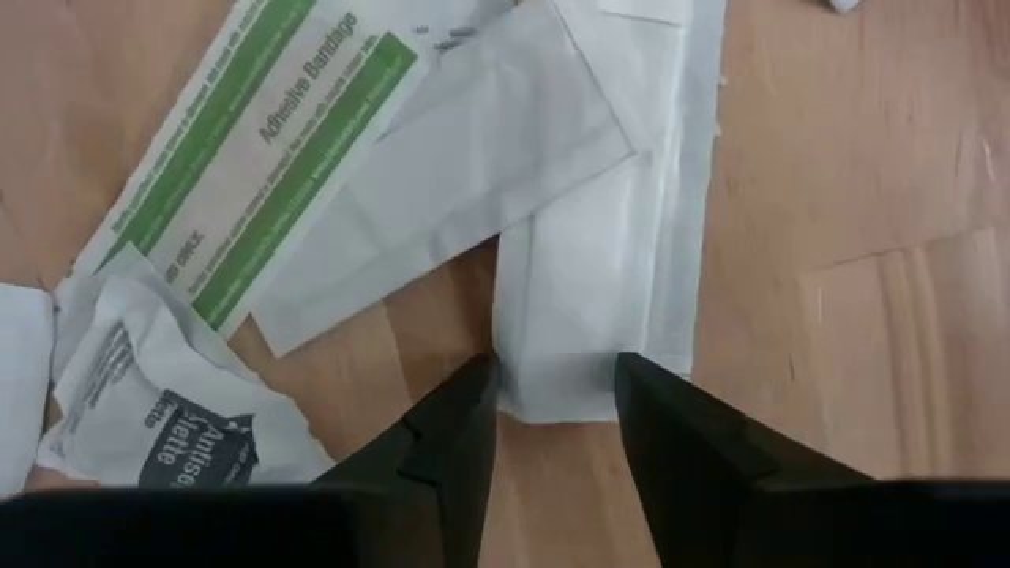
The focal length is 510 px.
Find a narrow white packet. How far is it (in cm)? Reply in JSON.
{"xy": [26, 305], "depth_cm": 10.4}
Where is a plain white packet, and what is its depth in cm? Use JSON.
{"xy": [510, 133], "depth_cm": 10.4}
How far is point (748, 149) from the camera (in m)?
0.107
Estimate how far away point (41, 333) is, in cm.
10.5
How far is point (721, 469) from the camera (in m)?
0.063
